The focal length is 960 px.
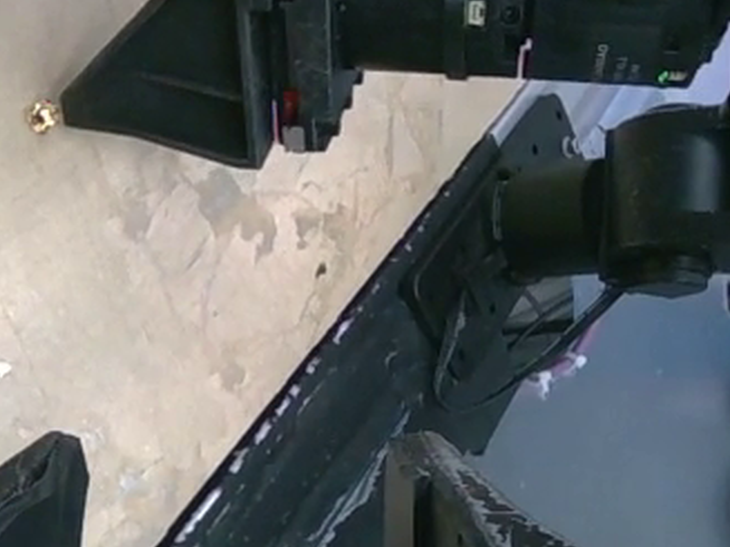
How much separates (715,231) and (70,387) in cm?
29.0

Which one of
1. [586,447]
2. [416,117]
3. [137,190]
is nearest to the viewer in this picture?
[137,190]

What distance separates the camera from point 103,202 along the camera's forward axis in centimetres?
36.0

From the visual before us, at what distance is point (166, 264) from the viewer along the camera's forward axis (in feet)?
1.25

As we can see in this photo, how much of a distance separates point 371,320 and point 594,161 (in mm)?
150

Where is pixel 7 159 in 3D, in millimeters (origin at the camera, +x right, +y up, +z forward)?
(-126, 40, 329)

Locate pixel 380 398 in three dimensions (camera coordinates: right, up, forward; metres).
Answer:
(0.007, -0.061, 0.472)

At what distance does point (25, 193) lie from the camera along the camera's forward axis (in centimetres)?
33.4

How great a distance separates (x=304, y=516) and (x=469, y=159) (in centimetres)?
23.0

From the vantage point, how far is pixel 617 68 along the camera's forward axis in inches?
11.10

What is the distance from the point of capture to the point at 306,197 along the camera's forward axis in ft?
1.47

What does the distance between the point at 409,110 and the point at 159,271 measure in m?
0.19

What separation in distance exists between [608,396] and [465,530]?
0.57 m

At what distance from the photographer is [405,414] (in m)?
0.48

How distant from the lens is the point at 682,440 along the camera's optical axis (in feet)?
2.44

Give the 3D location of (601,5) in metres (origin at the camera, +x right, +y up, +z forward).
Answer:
(0.062, 0.071, 0.260)

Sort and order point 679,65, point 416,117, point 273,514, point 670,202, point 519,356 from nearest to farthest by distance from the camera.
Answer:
point 679,65 → point 273,514 → point 670,202 → point 416,117 → point 519,356

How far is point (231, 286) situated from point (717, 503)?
21.23 inches

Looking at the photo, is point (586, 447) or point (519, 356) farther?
point (586, 447)

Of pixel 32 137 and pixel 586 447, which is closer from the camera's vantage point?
pixel 32 137

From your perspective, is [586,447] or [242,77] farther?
[586,447]

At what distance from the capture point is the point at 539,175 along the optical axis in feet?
1.75

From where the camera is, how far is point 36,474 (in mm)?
117
